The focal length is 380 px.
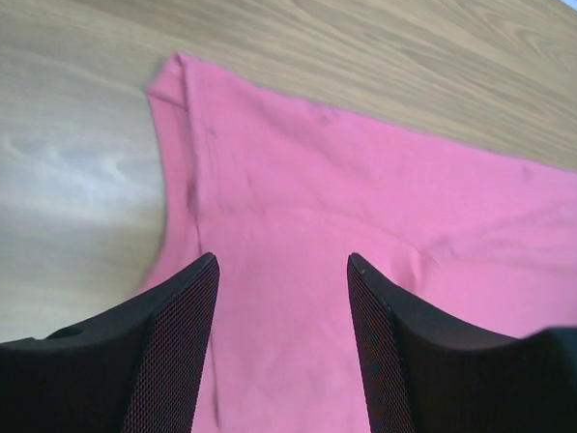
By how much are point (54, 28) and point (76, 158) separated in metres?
0.09

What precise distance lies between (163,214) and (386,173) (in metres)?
0.20

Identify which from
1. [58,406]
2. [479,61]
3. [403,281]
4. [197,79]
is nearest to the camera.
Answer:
[58,406]

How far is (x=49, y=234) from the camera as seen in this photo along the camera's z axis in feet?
0.83

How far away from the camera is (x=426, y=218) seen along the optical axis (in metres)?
0.36

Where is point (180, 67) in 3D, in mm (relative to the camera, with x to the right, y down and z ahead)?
(-80, -111, 280)

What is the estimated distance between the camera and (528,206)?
0.41 meters

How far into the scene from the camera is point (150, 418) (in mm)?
84

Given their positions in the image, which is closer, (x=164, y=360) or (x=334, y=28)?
(x=164, y=360)

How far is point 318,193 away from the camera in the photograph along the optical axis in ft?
1.05

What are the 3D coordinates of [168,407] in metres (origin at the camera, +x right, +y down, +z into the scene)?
(-0.030, 0.048, 0.096)

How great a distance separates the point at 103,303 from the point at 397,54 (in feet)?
1.06

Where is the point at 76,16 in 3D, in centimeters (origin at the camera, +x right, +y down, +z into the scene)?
(-14.3, -13.5, 25.6)

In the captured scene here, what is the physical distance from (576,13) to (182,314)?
0.56 meters

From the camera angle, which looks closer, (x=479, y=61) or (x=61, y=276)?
(x=61, y=276)

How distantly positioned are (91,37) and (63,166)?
0.09m

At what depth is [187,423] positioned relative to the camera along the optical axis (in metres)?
0.11

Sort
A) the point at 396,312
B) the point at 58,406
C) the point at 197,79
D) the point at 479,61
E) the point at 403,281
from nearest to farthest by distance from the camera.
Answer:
the point at 58,406 < the point at 396,312 < the point at 197,79 < the point at 403,281 < the point at 479,61

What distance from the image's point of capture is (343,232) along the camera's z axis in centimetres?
32.9

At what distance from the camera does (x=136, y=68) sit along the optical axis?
270mm

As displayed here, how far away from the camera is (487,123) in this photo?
388mm

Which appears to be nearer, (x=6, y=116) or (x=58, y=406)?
(x=58, y=406)

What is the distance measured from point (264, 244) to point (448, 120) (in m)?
0.22
